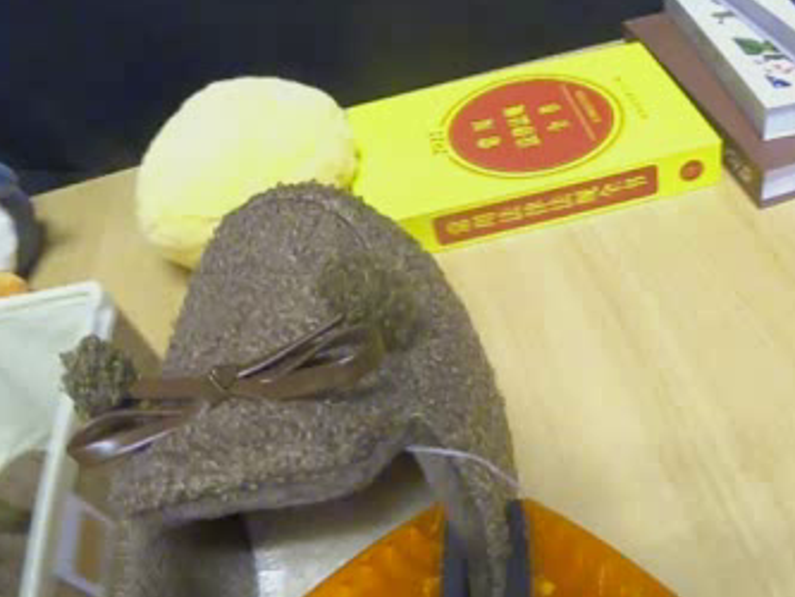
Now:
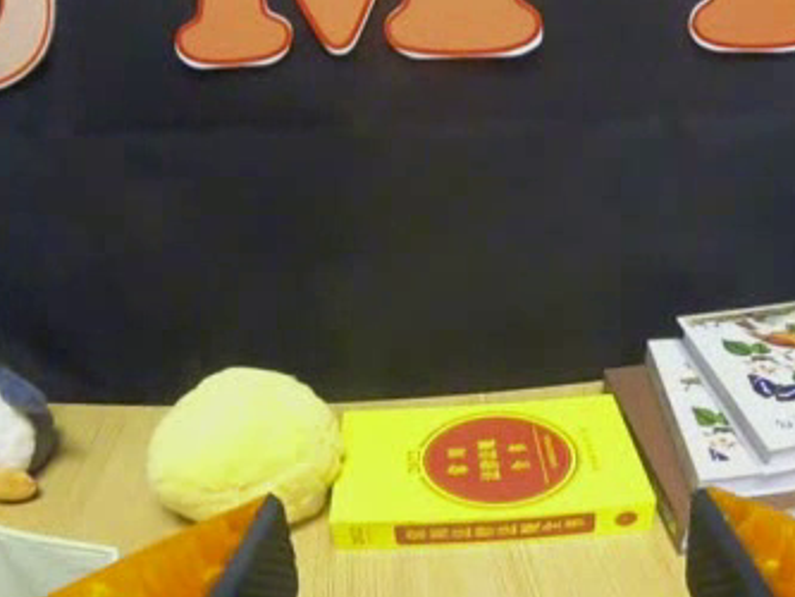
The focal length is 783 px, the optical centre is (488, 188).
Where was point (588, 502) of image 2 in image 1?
[645, 155]
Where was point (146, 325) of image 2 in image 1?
[115, 80]
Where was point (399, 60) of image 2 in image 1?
out of view
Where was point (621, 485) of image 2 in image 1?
[678, 131]
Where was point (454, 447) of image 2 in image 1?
[480, 120]
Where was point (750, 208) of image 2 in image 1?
out of view
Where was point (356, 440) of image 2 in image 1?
[368, 130]
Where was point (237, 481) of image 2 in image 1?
[248, 196]
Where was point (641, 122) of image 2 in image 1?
out of view
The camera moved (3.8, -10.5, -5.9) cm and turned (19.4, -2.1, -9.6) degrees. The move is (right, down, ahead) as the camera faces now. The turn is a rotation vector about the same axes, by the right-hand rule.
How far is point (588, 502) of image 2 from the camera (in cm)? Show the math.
In image 1: (645, 155)
Lens distortion: too large to triangulate
Depth ~ 54.7 cm
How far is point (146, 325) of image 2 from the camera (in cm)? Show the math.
In image 1: (115, 80)
Lens distortion: too large to triangulate
Depth ~ 79.6 cm
